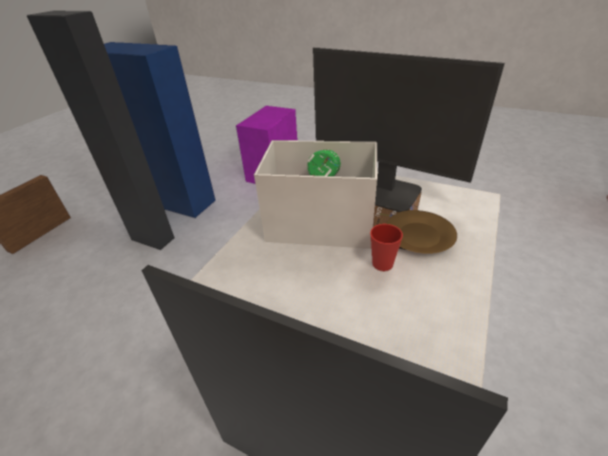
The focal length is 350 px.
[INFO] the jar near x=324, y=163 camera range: 0.912 metres
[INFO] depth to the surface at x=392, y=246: 0.833 metres
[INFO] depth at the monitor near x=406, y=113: 0.987 metres
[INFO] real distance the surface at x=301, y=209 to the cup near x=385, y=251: 0.239 metres
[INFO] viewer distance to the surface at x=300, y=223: 0.951 metres
